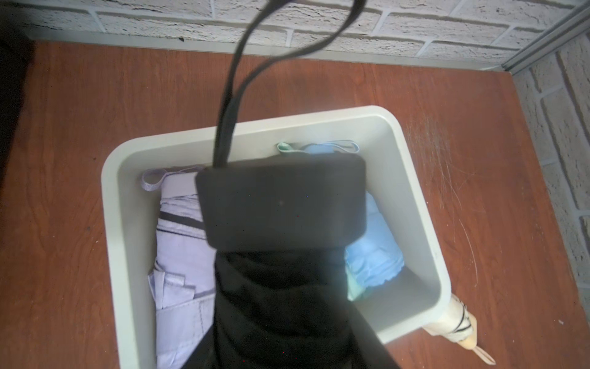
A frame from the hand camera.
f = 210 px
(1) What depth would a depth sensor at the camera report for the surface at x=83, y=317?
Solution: Its depth is about 10.5 inches.
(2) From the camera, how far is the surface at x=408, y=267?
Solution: Its depth is about 9.6 inches.
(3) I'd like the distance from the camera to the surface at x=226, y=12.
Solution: Estimated at 13.7 inches.
